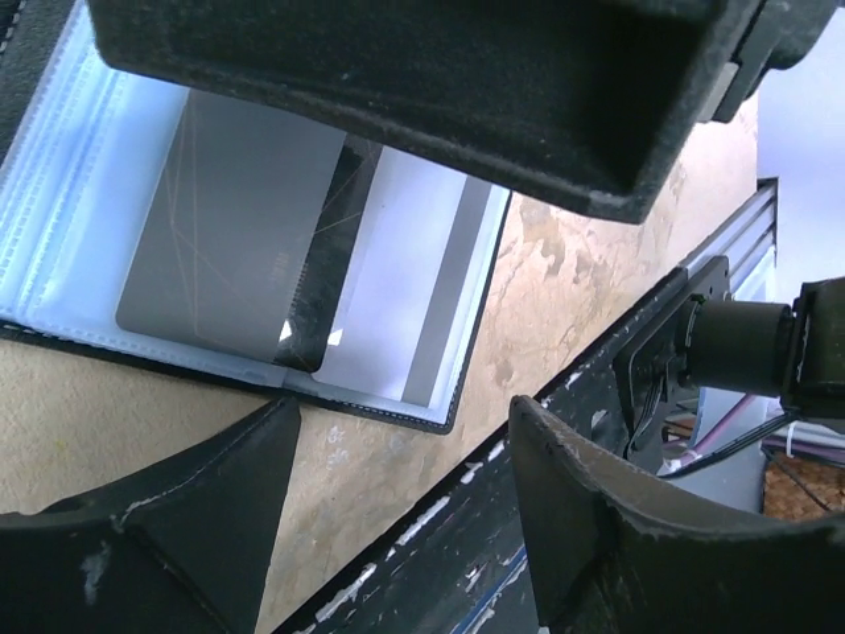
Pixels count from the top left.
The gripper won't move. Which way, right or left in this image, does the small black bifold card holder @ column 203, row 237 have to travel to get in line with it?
right

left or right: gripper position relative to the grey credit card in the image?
right

